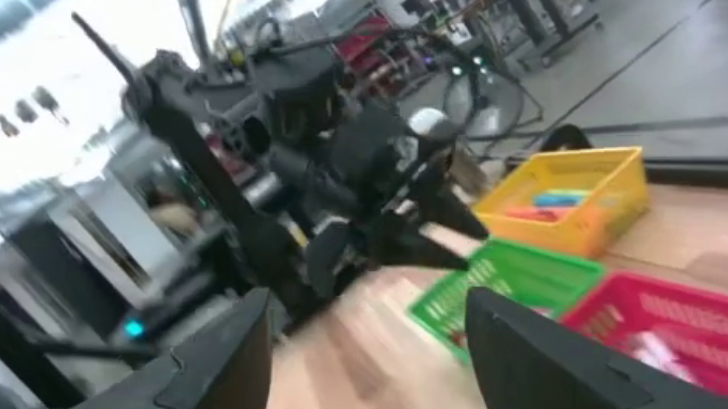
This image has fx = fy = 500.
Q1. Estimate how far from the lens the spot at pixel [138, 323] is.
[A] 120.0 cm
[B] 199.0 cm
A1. [A]

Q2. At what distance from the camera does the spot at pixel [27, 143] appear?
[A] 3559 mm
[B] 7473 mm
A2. [A]

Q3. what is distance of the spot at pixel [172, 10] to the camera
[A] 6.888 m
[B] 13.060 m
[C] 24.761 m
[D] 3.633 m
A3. [D]

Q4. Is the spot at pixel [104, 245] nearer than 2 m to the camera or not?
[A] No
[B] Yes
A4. [A]

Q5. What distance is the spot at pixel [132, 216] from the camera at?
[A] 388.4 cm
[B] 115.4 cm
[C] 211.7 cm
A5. [A]

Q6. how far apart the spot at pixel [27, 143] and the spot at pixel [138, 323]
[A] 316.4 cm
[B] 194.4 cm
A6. [A]

